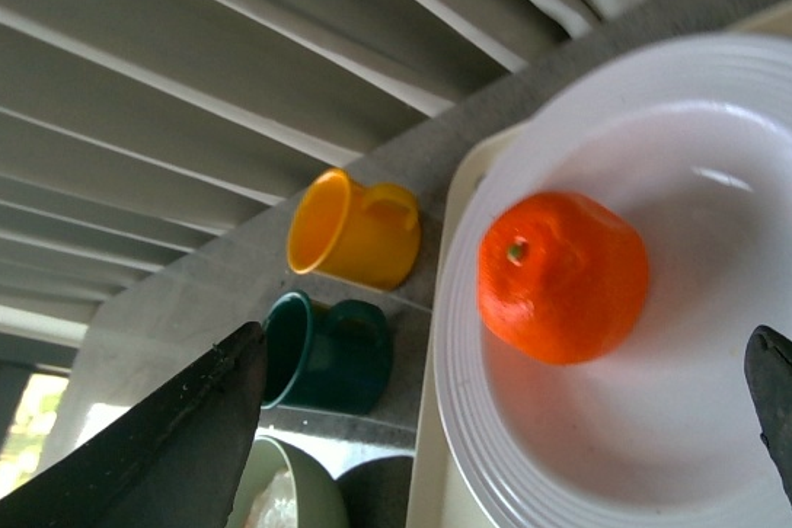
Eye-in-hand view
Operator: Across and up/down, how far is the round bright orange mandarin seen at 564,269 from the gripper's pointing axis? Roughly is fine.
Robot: 3 centimeters right, 6 centimeters down
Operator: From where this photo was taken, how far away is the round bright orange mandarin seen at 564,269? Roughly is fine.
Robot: 22 centimeters
